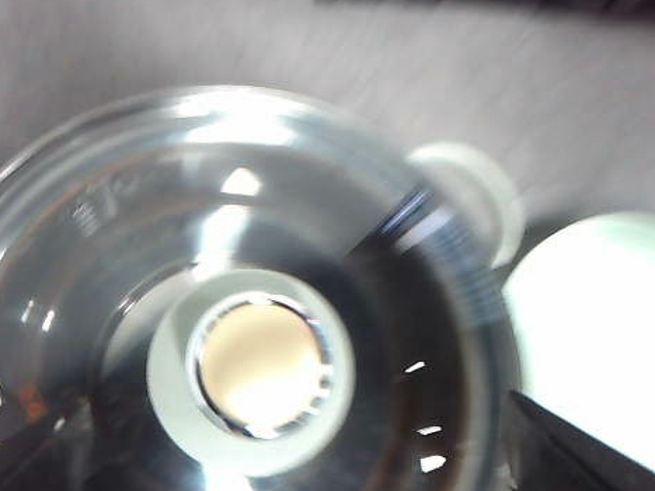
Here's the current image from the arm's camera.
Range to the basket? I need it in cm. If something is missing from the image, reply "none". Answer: none
